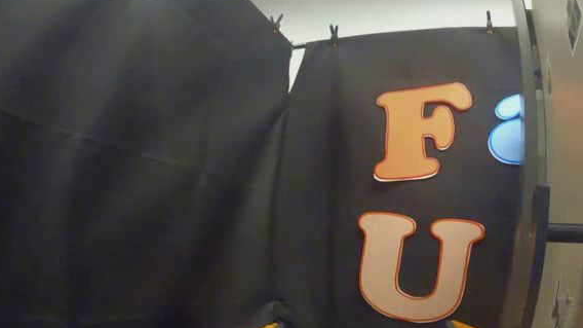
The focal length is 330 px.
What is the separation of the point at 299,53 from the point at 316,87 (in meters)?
0.242

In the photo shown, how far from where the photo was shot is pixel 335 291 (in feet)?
2.808

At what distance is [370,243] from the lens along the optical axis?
2.741 ft

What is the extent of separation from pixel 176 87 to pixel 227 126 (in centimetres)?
19.8

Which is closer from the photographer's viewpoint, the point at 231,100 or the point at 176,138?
the point at 176,138

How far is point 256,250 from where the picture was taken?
87.6 cm

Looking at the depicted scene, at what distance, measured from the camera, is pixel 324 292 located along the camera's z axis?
0.864 m

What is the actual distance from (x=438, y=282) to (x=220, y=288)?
0.551 metres

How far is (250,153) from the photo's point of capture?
0.922 meters

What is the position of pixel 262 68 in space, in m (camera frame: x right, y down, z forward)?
(-0.102, -0.334, 0.987)

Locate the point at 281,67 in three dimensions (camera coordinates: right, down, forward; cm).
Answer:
(-4.5, -37.3, 108.7)

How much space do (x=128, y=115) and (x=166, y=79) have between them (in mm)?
134

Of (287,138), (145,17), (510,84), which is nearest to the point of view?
(145,17)

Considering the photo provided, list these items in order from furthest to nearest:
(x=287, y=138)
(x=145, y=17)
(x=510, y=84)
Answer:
1. (x=287, y=138)
2. (x=510, y=84)
3. (x=145, y=17)

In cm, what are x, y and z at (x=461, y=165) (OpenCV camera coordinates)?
(43.3, 0.2, 76.1)

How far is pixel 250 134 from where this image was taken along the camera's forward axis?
0.924 meters

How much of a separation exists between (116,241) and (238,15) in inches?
29.29

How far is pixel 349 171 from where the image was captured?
92.7cm

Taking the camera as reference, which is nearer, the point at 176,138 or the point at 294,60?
the point at 176,138

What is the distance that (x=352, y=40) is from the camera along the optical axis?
43.39 inches

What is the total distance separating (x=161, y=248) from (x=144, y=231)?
0.196 ft

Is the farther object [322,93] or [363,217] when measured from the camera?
[322,93]

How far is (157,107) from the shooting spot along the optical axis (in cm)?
64.6
